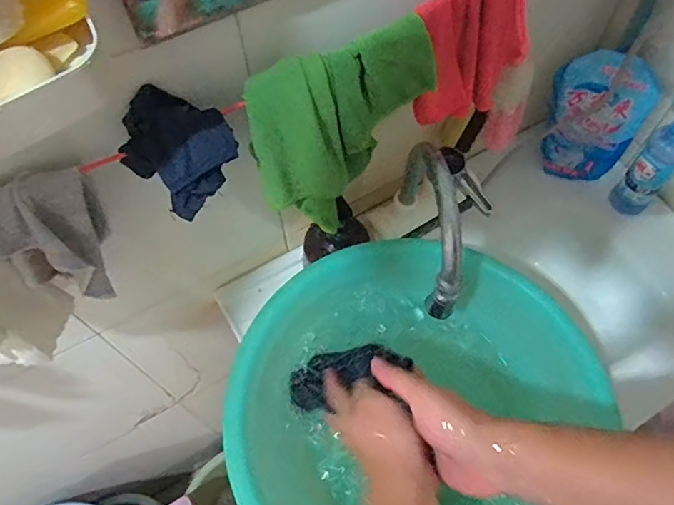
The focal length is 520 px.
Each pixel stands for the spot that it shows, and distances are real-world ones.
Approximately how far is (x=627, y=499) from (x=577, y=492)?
0.031 m

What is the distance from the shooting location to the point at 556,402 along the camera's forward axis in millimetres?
524

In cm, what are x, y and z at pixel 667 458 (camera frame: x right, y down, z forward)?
(21.5, 13.5, 34.0)

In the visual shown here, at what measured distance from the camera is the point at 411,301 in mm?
615

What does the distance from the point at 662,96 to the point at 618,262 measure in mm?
218

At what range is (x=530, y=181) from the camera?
77.7cm

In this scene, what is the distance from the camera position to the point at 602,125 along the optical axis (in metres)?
0.680

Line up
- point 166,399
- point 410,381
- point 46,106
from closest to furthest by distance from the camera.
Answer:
1. point 46,106
2. point 410,381
3. point 166,399

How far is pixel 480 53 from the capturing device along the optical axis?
0.480 metres

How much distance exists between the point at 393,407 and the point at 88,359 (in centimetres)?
40.9

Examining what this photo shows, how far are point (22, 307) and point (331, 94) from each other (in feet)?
0.947

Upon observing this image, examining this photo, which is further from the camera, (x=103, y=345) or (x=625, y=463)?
(x=103, y=345)

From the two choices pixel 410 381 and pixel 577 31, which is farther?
pixel 577 31

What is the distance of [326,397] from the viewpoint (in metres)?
0.518

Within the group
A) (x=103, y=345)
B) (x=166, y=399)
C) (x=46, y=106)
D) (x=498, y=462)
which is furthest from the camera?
(x=166, y=399)

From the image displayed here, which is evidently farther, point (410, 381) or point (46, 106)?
point (410, 381)

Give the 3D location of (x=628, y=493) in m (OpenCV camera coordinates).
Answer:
(0.196, 0.162, 0.350)

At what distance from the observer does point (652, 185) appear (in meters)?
0.670

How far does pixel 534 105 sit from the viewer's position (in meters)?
0.846

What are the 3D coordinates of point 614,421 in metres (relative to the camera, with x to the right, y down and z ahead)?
(0.252, 0.154, 0.474)

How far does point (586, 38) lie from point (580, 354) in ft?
1.527

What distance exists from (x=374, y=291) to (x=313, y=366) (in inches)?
4.36

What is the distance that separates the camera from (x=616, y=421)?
1.554ft
